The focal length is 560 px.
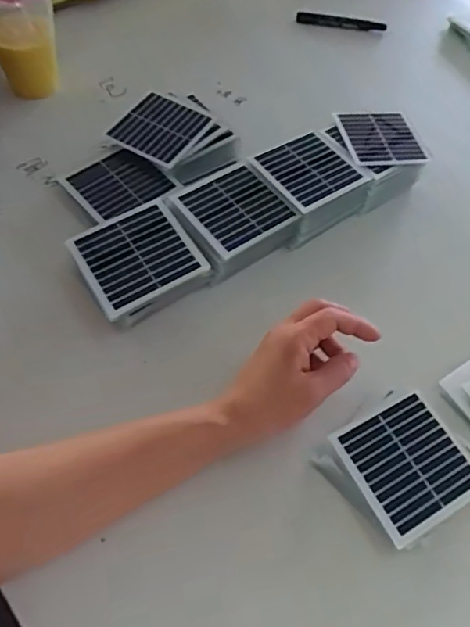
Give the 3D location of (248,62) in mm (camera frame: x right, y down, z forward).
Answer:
(21, -397, 860)

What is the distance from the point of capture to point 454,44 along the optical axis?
767 millimetres

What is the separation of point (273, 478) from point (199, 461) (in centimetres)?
8.7

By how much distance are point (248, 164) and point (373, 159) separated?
133 mm

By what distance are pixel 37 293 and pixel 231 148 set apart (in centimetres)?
23.8

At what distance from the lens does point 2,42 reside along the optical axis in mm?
592

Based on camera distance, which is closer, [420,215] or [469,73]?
[420,215]

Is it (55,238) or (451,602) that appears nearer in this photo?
(451,602)

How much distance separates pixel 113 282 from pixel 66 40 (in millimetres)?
488

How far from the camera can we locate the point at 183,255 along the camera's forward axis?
1.571ft

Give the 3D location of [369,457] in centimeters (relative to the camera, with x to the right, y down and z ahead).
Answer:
(10.1, 10.7, 42.4)

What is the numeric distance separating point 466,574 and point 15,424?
388 millimetres

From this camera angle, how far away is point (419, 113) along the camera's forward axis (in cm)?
76.1

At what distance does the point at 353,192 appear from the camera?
542 mm

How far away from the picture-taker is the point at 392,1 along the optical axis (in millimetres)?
798

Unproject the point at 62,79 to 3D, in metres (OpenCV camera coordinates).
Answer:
(-0.204, -0.279, 0.661)

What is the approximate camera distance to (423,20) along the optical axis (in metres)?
0.79

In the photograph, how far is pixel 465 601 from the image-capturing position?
430mm

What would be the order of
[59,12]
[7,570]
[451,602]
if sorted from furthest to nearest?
[59,12] → [451,602] → [7,570]

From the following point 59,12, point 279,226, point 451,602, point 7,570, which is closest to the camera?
point 7,570

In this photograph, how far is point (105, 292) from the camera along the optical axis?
462 mm

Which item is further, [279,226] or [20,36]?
[20,36]

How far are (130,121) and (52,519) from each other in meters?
0.39
